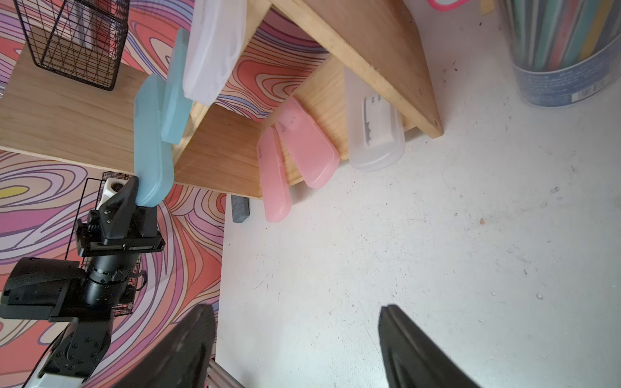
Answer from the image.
> is point (320, 254) more distant from the lens than point (504, 265)
Yes
> Estimate the camera's range to point (345, 202).
0.418 m
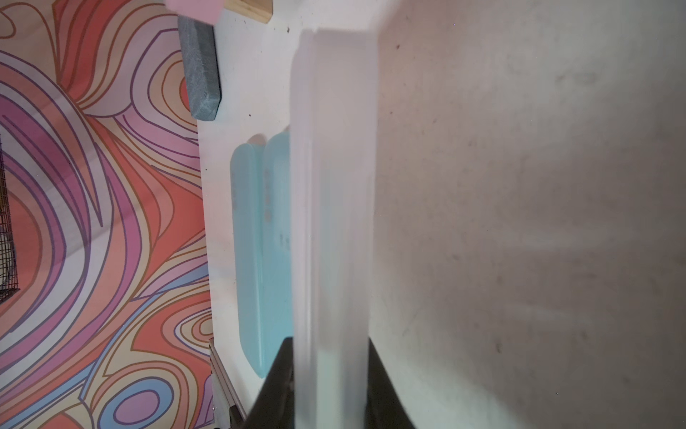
> is point (77, 123) more distant from the lens than point (266, 358)
Yes
> Estimate the camera's range to point (474, 58).
0.083 m
